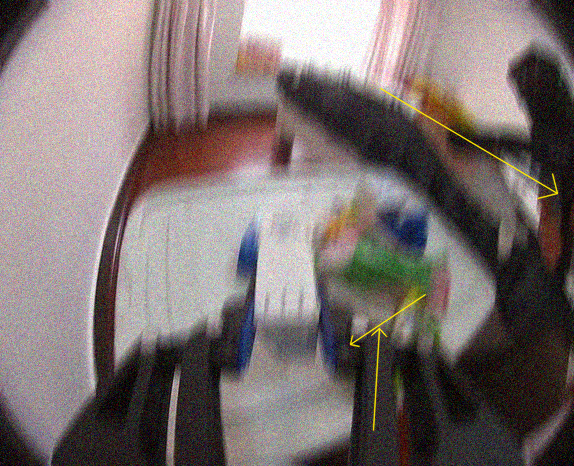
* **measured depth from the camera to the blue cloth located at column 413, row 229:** 270 mm
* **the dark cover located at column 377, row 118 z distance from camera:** 579 mm
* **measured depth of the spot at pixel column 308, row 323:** 86 mm
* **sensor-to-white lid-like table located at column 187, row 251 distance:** 282 mm
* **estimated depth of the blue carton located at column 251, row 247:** 245 mm
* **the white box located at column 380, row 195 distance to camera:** 287 mm
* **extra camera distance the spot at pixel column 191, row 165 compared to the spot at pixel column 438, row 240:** 773 mm
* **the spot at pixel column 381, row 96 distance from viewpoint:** 550 mm
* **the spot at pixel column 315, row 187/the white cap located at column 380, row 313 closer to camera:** the white cap located at column 380, row 313
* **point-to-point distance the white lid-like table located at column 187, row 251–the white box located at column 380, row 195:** 280 mm
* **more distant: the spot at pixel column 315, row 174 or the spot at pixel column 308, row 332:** the spot at pixel column 315, row 174
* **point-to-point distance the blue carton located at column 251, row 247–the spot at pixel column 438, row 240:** 377 mm
